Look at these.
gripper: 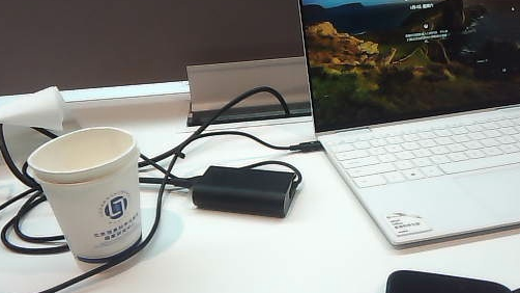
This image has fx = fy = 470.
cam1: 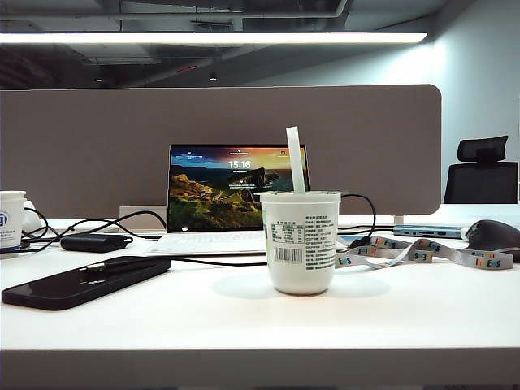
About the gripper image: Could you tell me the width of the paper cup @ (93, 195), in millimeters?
Approximately 66 mm
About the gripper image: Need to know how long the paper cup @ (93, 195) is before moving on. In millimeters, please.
Approximately 101 mm
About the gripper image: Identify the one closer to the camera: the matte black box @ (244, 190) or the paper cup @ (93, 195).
The paper cup
